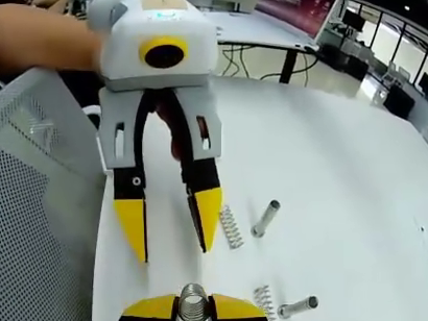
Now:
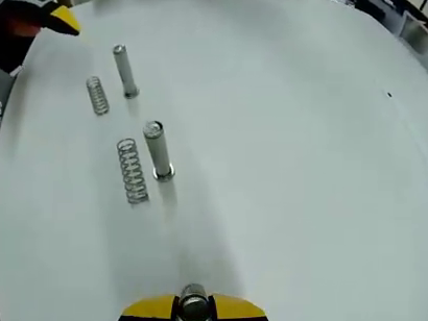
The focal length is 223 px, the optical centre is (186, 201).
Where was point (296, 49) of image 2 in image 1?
[367, 193]
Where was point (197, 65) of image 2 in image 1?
[305, 211]
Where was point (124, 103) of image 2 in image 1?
[252, 242]
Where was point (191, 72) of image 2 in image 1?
[301, 219]
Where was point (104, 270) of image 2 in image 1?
out of view
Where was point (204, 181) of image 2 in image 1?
out of view
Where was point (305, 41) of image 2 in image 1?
[372, 181]
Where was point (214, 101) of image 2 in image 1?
[317, 254]
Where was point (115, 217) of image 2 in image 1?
out of view
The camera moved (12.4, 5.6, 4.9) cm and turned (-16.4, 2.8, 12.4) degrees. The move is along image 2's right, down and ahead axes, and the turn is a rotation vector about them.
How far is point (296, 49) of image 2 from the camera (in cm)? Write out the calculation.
Match in image 1: (367, 193)
Lens distortion: too large to triangulate
Depth by eye ≈ 23.6 cm
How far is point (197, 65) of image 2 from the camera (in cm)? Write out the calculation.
Match in image 1: (305, 211)
Lens distortion: too large to triangulate
Depth by eye ≈ 21.4 cm
